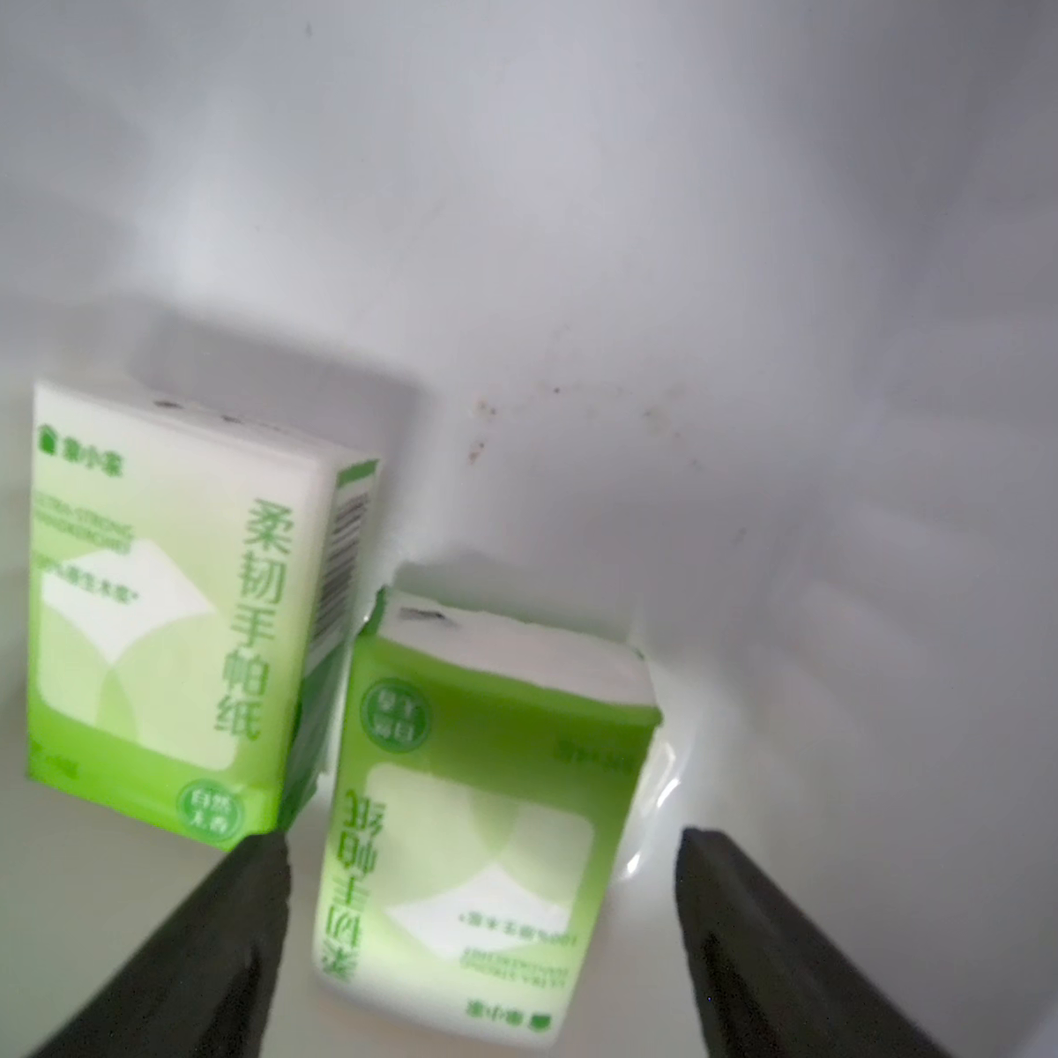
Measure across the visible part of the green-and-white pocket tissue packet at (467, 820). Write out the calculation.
Actual span: about 5.0 cm
Opposite edges: (334, 789), (614, 856)
Apparent span = sqrt((614 - 334)^2 + (856 - 789)^2) = 288 px
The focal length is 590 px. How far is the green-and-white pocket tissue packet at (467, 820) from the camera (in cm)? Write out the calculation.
Depth = focal length * actual span / apparent span = 590 * 5.0 / 288 = 10.2 cm
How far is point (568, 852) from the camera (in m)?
0.104
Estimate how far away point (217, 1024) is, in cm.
7.9
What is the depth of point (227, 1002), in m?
0.081
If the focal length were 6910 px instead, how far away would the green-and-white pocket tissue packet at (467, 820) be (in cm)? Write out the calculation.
Depth = focal length * actual span / apparent span = 6910 * 5.0 / 288 = 120.0 cm
